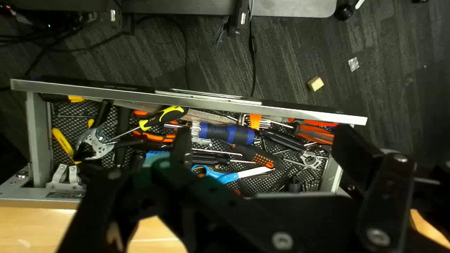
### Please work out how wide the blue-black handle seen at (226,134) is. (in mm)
Around 36 mm across.

